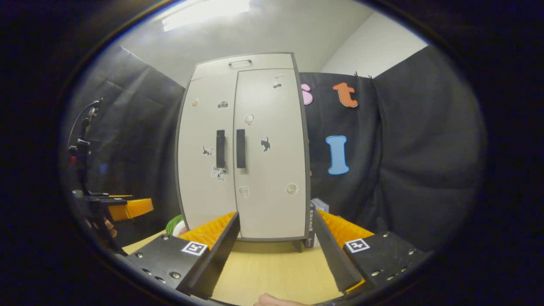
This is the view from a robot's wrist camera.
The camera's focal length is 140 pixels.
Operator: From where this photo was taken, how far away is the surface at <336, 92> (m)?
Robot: approximately 1.006 metres
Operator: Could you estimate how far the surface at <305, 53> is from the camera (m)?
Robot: approximately 1.777 metres
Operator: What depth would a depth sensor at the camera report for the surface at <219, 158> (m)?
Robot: approximately 0.489 metres
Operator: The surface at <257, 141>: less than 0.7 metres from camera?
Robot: yes
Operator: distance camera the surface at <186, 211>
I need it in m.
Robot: approximately 0.476 metres
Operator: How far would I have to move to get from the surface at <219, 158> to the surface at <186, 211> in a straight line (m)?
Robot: approximately 0.325 metres
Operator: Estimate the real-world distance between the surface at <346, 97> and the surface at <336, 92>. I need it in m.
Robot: approximately 0.099 metres
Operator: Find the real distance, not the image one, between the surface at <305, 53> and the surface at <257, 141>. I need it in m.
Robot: approximately 2.401 metres
